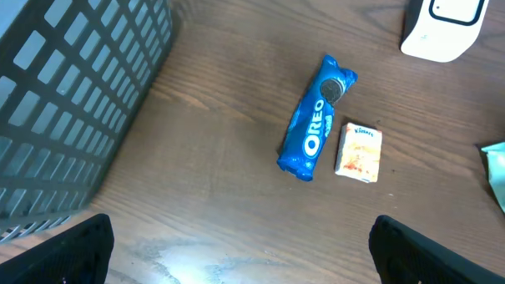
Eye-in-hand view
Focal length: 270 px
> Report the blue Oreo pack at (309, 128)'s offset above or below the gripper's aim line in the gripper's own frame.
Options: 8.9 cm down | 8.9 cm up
8.9 cm down
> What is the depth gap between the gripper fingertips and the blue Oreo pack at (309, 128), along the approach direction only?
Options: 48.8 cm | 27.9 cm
27.9 cm
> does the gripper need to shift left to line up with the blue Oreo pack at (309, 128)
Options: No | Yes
No
